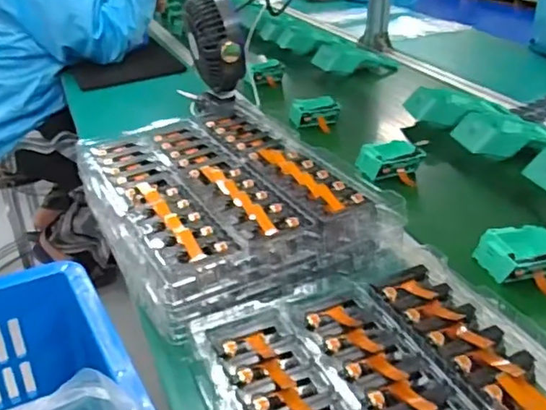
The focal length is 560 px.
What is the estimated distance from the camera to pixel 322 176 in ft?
2.21

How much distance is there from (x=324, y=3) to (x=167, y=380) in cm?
192.6

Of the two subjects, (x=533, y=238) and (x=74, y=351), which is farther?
(x=533, y=238)

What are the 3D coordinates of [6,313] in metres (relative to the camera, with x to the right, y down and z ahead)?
(-0.273, 0.111, 0.553)

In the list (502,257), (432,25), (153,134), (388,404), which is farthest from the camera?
(432,25)

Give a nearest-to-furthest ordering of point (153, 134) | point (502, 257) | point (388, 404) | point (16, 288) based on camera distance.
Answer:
point (388, 404) → point (16, 288) → point (502, 257) → point (153, 134)

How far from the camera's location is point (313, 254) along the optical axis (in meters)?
0.58

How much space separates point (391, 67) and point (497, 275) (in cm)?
83.9

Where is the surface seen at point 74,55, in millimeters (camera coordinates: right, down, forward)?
(-515, -386, 1417)

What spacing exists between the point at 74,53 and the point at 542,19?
3.847 feet

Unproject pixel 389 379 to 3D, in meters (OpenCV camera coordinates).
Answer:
(0.094, 0.142, 0.463)

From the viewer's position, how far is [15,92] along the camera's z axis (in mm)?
1352

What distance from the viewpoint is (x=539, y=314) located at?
63.3 centimetres

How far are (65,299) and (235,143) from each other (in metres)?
0.32

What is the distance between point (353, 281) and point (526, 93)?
3.735 feet

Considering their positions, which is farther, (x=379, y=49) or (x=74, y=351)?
(x=379, y=49)

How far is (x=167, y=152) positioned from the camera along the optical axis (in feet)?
2.51

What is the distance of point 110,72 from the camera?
1454mm

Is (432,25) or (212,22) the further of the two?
(432,25)

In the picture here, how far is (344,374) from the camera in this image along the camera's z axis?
0.47m

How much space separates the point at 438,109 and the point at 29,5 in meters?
0.97

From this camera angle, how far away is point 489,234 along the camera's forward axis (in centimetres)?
66.4

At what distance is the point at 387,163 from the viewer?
0.84 metres
